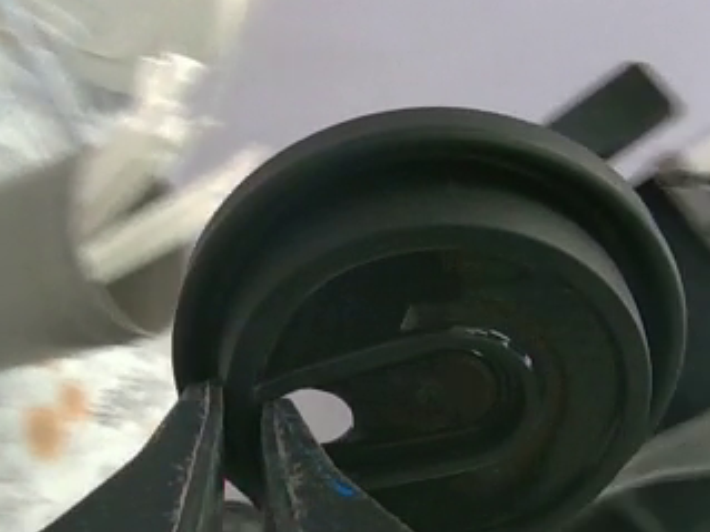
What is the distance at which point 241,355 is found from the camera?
0.139m

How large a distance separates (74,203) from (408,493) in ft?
0.950

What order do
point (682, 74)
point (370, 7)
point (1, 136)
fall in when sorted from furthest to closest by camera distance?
point (370, 7), point (682, 74), point (1, 136)

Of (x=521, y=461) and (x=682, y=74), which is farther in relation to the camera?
(x=682, y=74)

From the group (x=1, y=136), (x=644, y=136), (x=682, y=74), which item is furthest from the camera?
(x=682, y=74)

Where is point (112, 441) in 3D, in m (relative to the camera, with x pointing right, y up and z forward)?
(-0.182, -0.132, 0.634)

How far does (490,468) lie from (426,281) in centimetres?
4.0

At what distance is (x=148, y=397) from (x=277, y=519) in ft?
2.041

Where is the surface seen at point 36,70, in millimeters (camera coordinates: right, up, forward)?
(-240, 148, 643)

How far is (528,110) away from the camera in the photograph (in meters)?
0.714

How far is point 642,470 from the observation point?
0.215 meters

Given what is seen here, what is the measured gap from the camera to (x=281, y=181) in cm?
13.8

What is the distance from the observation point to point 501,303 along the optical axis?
0.455ft

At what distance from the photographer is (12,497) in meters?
0.523

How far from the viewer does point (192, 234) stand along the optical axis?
1.581 feet

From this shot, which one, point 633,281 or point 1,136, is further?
point 1,136

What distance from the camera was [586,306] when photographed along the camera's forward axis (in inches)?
5.43

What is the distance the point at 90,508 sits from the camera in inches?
3.51

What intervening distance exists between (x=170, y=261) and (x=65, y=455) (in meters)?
0.188

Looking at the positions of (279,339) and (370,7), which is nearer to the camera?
(279,339)

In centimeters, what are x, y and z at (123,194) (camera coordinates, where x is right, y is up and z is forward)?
(-11.1, 3.4, 41.1)

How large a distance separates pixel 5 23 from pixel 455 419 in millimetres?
578

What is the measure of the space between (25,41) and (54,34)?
0.166ft
